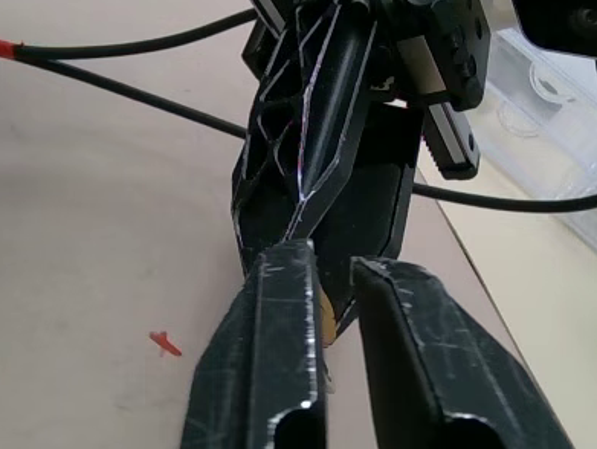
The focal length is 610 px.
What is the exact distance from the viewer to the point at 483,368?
0.224 ft

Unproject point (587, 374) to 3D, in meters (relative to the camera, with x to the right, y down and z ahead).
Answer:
(0.181, 0.094, 0.375)

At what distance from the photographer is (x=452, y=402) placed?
0.065 metres

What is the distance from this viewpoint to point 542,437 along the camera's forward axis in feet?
0.212

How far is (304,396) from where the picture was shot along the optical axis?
0.210 feet

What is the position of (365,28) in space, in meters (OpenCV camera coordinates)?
(0.016, -0.047, 0.146)

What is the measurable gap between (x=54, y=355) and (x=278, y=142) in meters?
0.149

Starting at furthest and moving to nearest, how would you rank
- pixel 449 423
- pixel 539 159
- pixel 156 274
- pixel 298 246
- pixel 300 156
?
1. pixel 539 159
2. pixel 156 274
3. pixel 300 156
4. pixel 298 246
5. pixel 449 423

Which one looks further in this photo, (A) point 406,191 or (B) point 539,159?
(B) point 539,159

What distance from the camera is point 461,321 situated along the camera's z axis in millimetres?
75

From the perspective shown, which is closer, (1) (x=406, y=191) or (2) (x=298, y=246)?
(2) (x=298, y=246)

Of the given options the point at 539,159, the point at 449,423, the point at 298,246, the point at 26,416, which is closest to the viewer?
the point at 449,423

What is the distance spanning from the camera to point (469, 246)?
0.407m

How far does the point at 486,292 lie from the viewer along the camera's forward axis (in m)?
0.383

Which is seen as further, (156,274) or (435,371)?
(156,274)

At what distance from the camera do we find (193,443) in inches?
2.53

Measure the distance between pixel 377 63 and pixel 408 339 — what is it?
104mm

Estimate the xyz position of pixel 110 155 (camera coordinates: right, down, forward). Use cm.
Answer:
(-9.4, -3.5, 30.2)

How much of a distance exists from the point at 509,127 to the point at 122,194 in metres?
0.332

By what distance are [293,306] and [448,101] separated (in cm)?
11.0

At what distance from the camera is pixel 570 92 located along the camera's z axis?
0.462 meters

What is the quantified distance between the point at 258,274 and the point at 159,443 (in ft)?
0.556
